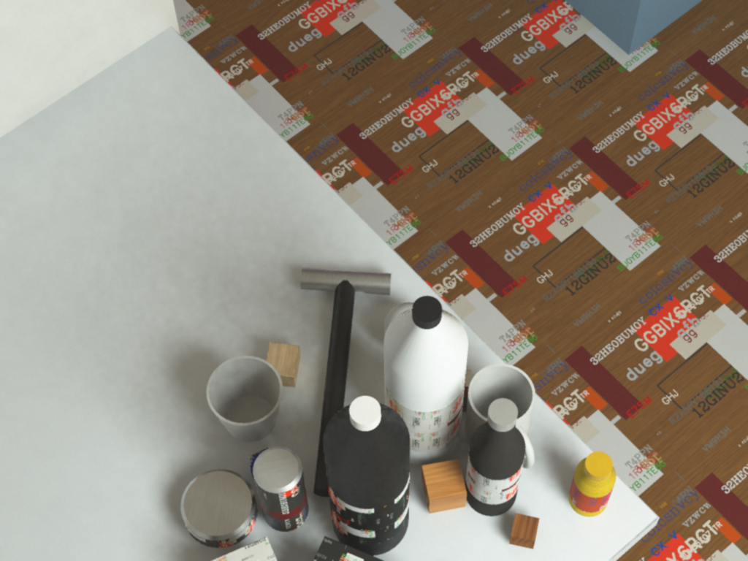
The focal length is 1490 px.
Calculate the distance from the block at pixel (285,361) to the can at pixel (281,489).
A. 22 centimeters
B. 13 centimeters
A
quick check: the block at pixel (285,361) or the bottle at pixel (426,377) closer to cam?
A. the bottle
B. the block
A
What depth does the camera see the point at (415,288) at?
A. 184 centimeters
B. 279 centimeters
A
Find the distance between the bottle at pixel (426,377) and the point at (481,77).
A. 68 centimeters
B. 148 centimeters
B
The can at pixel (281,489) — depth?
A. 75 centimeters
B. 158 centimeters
B
